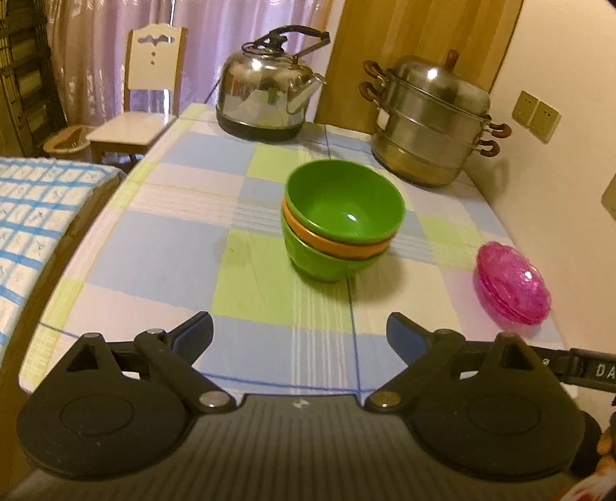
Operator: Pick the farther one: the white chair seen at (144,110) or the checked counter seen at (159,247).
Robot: The white chair.
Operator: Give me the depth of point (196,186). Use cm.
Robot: Roughly 46.8 cm.
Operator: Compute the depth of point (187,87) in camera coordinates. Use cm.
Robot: Roughly 139.7 cm.
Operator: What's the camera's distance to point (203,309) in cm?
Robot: Roughly 32.0 cm.
